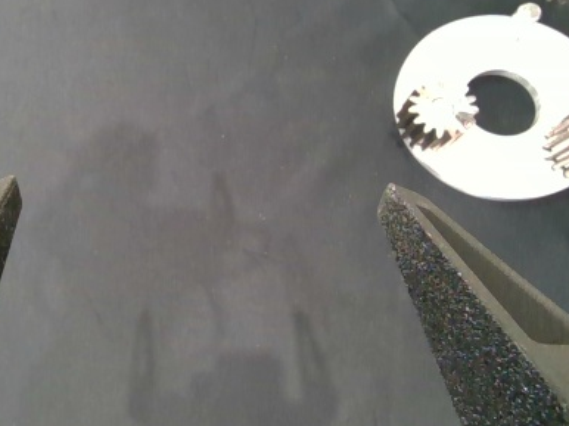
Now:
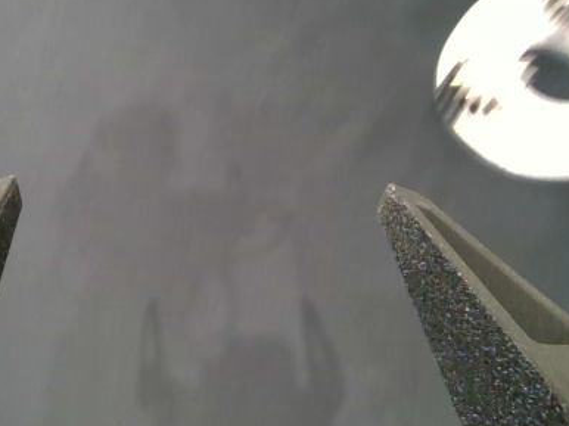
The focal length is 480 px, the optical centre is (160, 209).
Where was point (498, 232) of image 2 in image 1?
hidden
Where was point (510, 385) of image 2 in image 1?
on the gripper
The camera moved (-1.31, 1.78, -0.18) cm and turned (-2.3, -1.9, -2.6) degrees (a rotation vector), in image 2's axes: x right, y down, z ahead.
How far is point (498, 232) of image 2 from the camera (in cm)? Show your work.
Same point in image 1: hidden, so can't triangulate
Depth by eye ≈ 31.1 cm
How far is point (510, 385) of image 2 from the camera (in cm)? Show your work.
Same point in image 1: it moves with the camera, so can't triangulate
Depth by eye ≈ 7.7 cm
